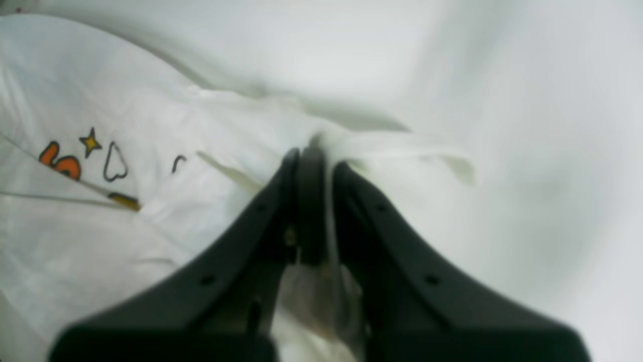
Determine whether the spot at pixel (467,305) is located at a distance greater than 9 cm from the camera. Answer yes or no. No.
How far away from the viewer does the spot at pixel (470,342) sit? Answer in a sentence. From the viewpoint of this photo, the spot at pixel (470,342) is 1.5 in away.
